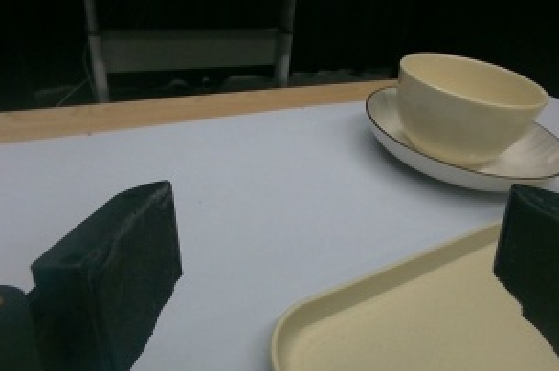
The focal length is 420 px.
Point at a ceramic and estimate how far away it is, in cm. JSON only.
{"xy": [469, 104], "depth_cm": 29.7}
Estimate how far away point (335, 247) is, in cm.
26.0
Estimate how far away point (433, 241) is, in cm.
27.9
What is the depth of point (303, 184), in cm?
31.3
